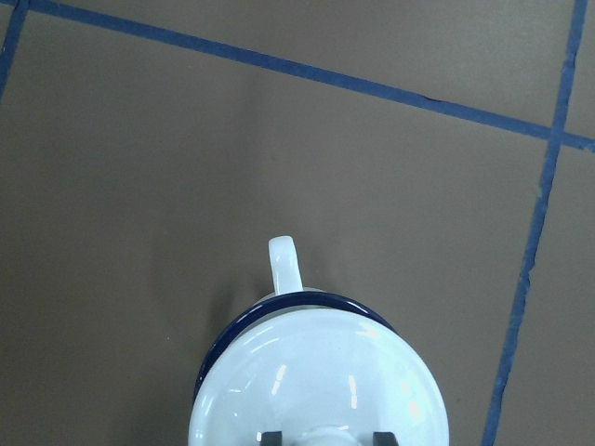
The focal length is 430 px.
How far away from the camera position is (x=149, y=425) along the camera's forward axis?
29.6cm

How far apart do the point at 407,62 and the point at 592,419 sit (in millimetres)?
290

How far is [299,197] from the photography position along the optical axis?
30.7 centimetres

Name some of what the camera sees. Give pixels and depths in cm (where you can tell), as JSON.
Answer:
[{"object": "cup", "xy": [284, 264], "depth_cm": 23.4}, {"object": "lid", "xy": [320, 386]}]

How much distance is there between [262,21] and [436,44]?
12.7 centimetres

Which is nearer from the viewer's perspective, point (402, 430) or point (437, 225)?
point (402, 430)

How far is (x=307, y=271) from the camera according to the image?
0.305m

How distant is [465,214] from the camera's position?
31.1cm

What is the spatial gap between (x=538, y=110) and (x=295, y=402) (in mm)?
277

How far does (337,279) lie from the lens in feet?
1.004

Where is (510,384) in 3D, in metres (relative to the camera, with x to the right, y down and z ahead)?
(0.151, 0.113, 0.307)

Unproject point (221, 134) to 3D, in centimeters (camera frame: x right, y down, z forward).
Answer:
(-5.4, -6.5, 30.7)

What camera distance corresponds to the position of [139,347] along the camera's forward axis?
11.74 inches

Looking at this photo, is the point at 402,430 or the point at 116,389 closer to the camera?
the point at 402,430

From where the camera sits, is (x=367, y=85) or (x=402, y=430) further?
(x=367, y=85)

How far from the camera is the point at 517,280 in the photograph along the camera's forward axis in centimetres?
31.1

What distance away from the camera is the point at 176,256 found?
302 millimetres

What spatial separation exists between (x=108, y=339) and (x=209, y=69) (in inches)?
7.96
